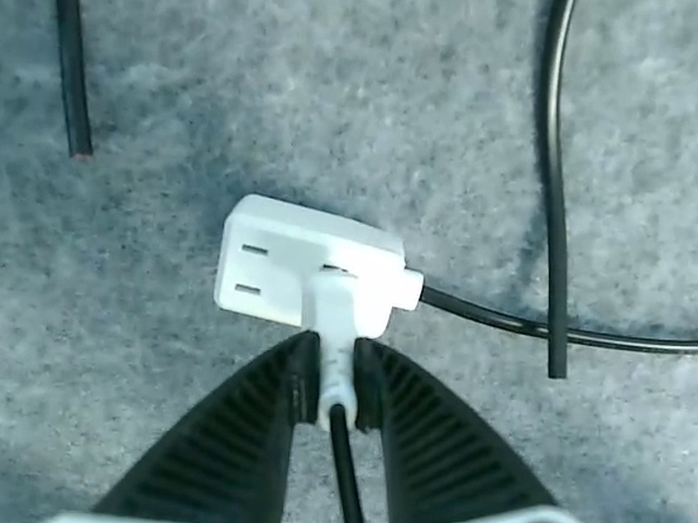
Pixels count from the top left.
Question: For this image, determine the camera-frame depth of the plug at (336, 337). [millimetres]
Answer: approx. 133 millimetres

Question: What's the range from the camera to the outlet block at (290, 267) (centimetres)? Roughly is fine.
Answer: approx. 16 centimetres

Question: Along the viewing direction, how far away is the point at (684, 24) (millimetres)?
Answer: approx. 136 millimetres

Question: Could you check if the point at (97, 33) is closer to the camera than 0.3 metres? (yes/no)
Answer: yes

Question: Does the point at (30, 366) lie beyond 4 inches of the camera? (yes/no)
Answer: yes

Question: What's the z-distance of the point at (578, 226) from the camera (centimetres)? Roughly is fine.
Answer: approx. 16 centimetres

